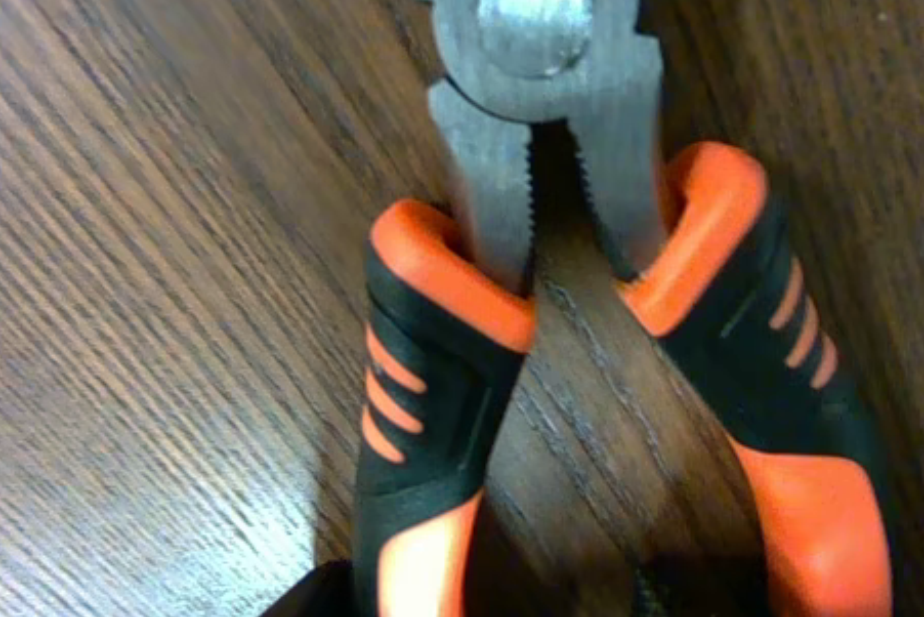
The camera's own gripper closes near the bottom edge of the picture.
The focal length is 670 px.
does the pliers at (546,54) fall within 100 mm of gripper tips yes
